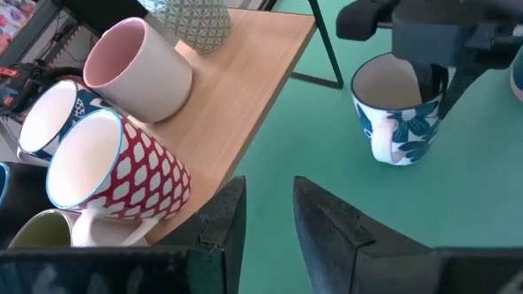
Query: A curtain drawn across the picture starting from the right side would cover which first, the blue-flowered mug @ 398,118 or the dark blue mug @ 3,198?
Result: the blue-flowered mug
Query: Passing an item from the spot of the blue-flowered mug @ 398,118 to the spot of the dark blue mug @ 3,198, which image direction does it move: left or right?
Result: left
